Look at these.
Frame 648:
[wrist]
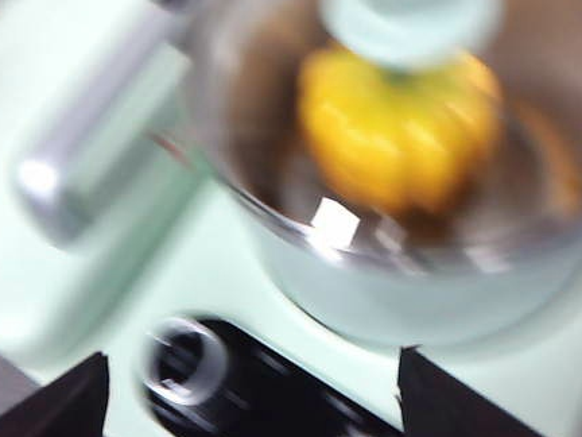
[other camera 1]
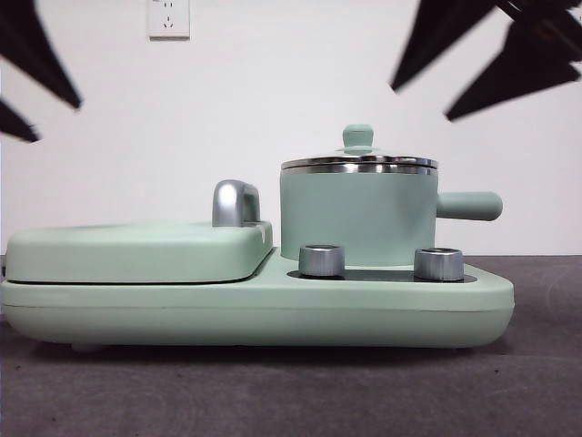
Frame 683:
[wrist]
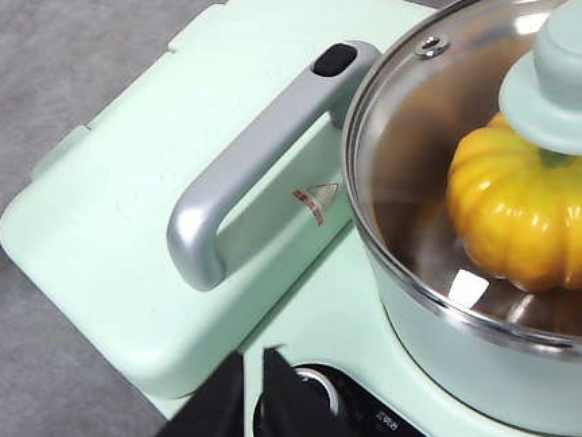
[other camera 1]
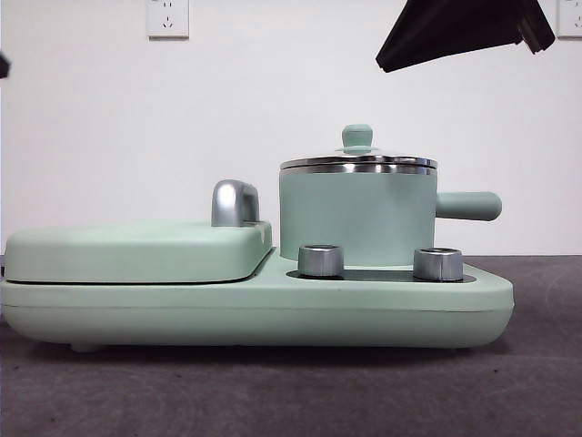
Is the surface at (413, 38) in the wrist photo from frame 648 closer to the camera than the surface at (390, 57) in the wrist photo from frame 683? Yes
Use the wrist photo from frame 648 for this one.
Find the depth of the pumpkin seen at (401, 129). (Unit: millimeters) 241
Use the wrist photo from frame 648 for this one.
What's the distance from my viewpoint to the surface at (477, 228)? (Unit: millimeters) 262
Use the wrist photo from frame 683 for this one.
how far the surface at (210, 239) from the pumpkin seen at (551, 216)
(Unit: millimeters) 135
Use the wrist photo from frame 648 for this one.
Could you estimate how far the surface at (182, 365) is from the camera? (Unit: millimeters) 240
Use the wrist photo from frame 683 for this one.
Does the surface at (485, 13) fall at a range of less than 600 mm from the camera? Yes
